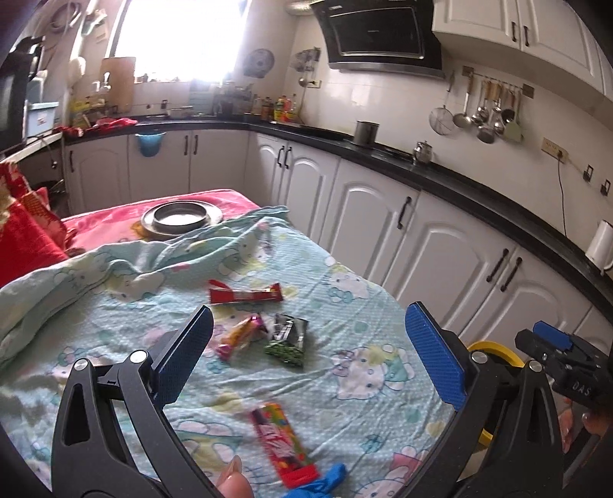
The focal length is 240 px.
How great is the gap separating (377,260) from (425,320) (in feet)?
2.96

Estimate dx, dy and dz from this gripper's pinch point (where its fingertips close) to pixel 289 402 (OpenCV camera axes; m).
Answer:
(-0.018, 0.140, 0.087)

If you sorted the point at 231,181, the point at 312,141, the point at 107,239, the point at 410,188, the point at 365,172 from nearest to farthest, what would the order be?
the point at 107,239
the point at 410,188
the point at 365,172
the point at 312,141
the point at 231,181

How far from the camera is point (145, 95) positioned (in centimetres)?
124.4

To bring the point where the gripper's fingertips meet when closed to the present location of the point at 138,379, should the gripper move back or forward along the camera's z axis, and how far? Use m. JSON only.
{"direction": "back", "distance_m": 0.080}

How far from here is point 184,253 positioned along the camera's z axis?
1.249 feet

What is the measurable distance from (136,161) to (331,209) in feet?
3.82

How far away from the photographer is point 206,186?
4.853 feet

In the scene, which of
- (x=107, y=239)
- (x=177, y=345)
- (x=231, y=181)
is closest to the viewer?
(x=177, y=345)

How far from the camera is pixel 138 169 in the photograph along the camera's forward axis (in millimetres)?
1098

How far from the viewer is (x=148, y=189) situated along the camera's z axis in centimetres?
119.7

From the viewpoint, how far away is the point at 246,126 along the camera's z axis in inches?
57.10

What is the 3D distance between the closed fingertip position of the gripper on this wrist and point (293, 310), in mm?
226

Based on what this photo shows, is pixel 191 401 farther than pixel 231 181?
No

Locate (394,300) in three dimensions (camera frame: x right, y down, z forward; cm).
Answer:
(16.3, 10.4, 40.8)

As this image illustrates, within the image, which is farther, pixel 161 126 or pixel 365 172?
pixel 161 126

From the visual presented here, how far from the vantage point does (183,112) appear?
1.42 m

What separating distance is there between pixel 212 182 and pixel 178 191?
0.24 m

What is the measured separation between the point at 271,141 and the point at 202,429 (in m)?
1.44

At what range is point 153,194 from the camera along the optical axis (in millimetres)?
1236

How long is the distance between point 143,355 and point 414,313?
0.12 meters

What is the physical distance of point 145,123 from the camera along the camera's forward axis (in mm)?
1037

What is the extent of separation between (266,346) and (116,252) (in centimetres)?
28.8

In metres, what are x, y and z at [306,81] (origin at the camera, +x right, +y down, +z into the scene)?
(0.001, -1.424, 1.716)

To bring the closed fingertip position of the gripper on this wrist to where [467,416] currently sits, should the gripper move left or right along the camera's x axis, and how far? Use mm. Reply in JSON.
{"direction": "right", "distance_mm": 44}

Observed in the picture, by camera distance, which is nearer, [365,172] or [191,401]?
[191,401]

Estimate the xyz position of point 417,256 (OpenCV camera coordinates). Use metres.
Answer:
(0.414, 0.048, 0.815)
